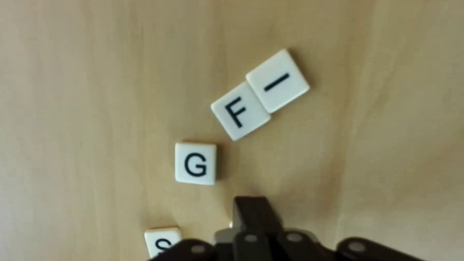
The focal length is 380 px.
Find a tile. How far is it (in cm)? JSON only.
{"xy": [275, 79], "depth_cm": 14.8}
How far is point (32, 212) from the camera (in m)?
0.212
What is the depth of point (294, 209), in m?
0.170
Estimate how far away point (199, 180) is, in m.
0.173
